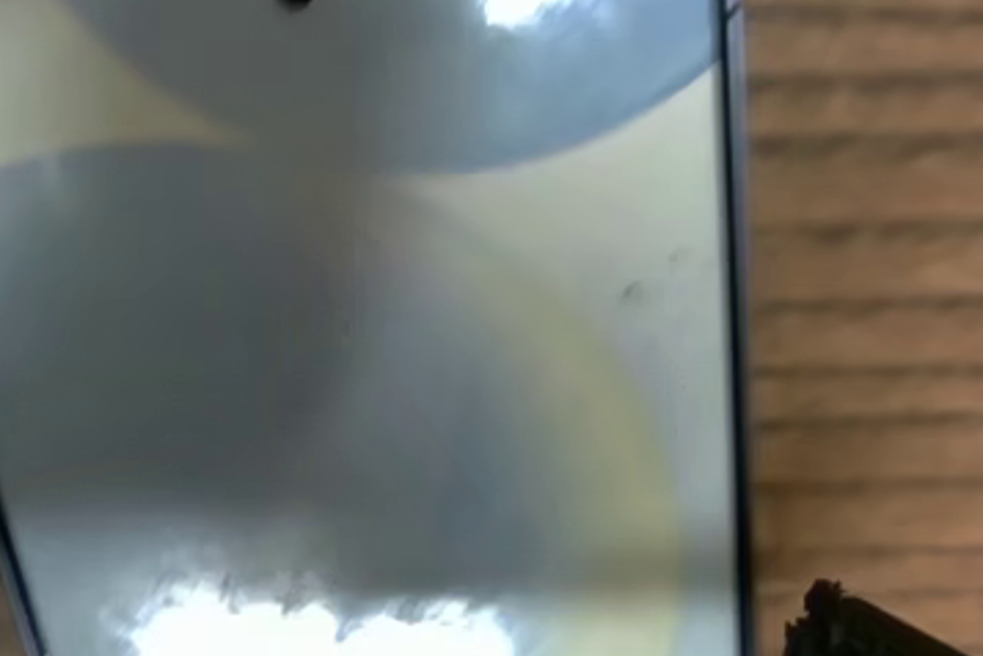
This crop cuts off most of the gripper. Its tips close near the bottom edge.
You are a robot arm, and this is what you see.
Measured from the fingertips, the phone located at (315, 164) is 50 millimeters away.
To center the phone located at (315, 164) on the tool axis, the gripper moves 5 millimeters left and 50 millimeters up.
